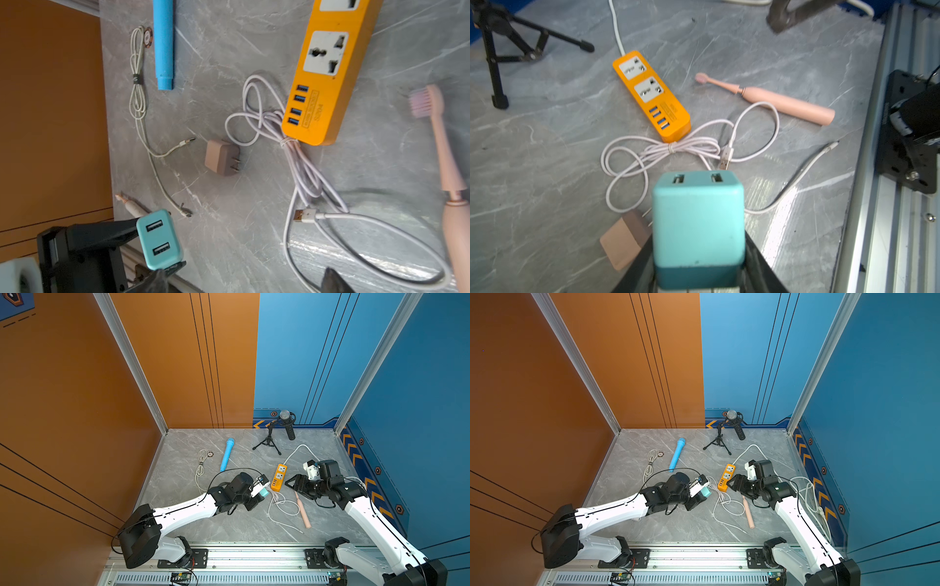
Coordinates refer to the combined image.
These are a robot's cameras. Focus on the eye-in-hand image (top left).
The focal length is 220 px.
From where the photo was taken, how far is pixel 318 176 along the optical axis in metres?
0.233

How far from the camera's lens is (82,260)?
0.637 ft

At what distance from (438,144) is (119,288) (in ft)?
0.992

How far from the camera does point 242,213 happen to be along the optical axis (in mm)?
320

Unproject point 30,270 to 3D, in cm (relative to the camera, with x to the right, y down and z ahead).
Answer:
(-14.1, 8.1, 15.5)

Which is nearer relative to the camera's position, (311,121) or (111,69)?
(311,121)

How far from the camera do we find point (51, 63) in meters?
0.668

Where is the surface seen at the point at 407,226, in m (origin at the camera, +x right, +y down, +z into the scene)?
(0.151, 0.065, 0.182)

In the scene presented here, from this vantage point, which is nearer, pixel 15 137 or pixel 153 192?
pixel 153 192

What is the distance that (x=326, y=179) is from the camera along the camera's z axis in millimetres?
231

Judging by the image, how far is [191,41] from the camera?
1.283ft

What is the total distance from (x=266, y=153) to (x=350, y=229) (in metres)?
0.126

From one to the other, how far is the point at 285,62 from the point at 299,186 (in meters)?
0.137

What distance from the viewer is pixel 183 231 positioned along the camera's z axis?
0.429 m

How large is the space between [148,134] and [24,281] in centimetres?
39.3

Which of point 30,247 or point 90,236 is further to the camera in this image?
point 30,247

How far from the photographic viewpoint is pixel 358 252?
210 millimetres

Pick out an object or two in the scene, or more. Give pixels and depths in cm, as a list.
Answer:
- tan adapter (221, 157): 30.7 cm
- toothbrush (457, 223): 14.7 cm
